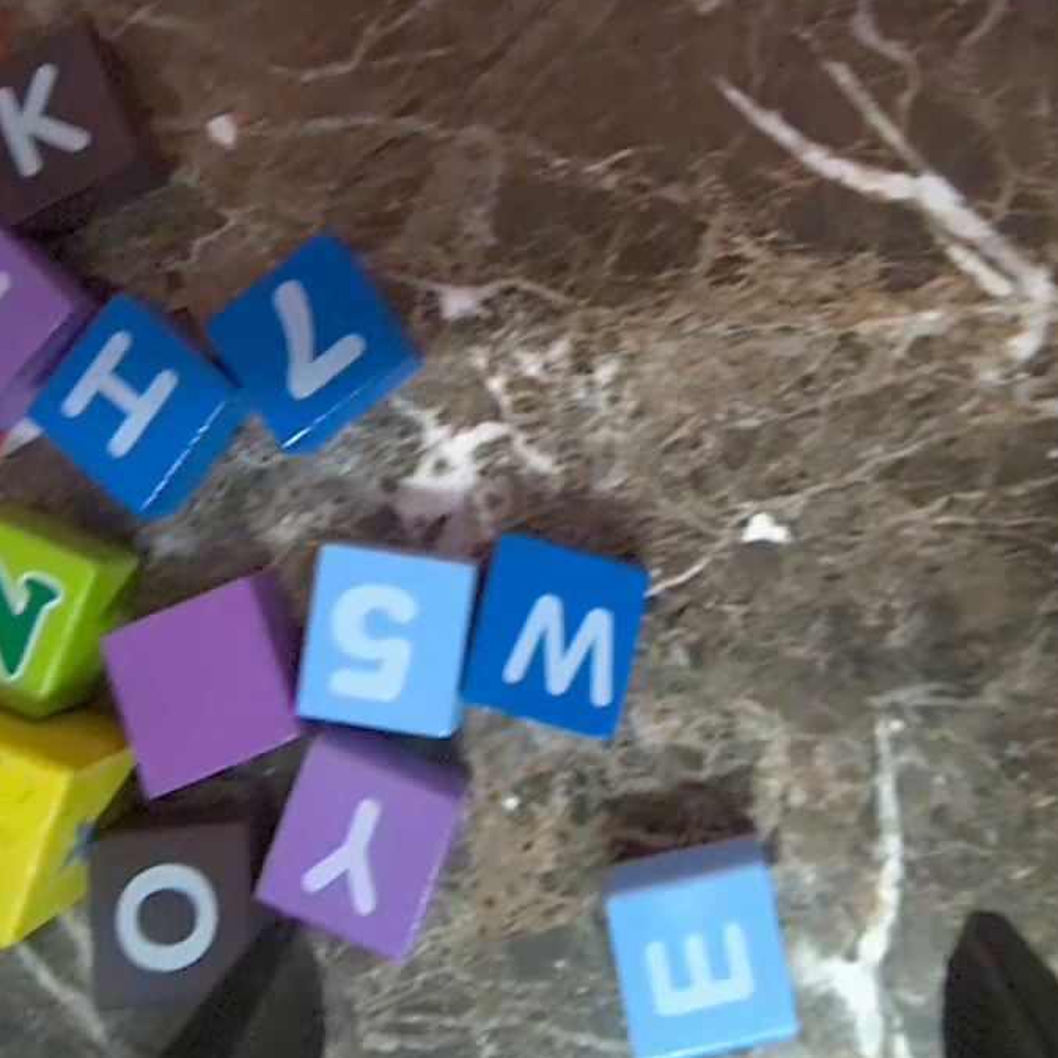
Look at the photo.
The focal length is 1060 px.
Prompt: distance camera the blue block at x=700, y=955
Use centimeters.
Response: I'd estimate 18.9cm.

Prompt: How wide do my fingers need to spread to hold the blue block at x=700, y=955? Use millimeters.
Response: 29mm or so.

